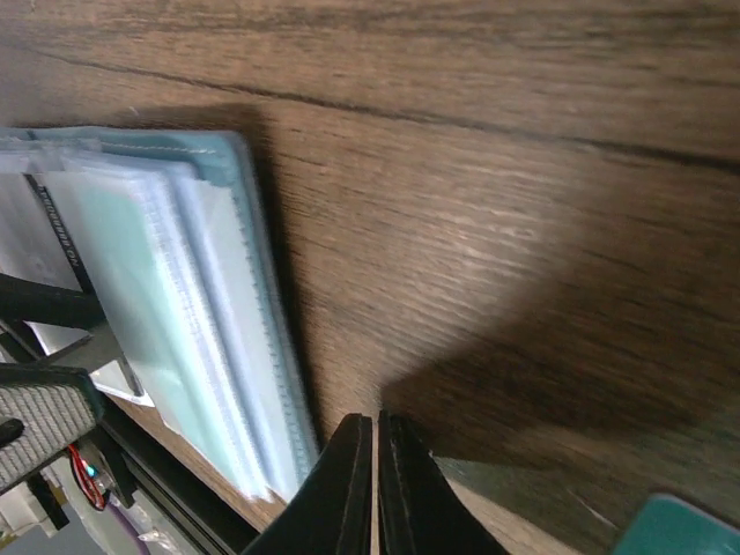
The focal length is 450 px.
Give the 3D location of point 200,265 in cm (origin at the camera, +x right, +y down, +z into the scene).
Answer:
(-3.6, -0.3, 9.7)

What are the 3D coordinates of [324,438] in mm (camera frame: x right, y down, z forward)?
(-11, 43, 119)

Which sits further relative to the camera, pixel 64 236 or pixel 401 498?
pixel 64 236

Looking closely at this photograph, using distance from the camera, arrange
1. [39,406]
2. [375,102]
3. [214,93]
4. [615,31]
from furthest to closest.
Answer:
[39,406], [214,93], [375,102], [615,31]

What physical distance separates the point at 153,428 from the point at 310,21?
0.724 ft

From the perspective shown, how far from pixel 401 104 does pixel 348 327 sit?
0.150ft

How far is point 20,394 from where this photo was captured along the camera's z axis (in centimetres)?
10.3

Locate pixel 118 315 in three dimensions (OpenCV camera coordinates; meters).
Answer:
(-0.077, 0.012, 0.139)

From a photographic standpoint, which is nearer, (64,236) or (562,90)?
(562,90)

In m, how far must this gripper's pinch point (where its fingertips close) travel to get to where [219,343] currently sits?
0.043

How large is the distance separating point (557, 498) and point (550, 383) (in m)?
0.024

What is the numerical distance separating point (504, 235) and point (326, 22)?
0.040 metres

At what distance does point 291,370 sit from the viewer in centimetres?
10.5

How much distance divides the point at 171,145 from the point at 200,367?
0.181 ft

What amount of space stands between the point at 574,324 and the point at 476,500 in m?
0.049

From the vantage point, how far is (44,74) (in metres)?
0.129

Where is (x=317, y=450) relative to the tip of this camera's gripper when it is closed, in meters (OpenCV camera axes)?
(-0.015, 0.012, 0.025)

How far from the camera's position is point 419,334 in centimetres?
8.0

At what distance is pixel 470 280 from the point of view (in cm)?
6.8

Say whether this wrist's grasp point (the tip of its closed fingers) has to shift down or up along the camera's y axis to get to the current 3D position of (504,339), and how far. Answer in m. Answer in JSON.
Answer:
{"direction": "up", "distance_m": 0.025}

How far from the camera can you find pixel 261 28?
7.2cm

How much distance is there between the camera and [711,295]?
4.9cm

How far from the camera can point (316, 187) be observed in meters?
0.080

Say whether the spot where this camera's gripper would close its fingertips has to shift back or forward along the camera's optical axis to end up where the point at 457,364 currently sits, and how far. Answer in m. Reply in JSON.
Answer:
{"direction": "back", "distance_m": 0.018}

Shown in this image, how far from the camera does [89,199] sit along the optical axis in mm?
116

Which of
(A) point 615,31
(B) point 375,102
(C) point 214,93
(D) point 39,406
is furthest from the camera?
(D) point 39,406
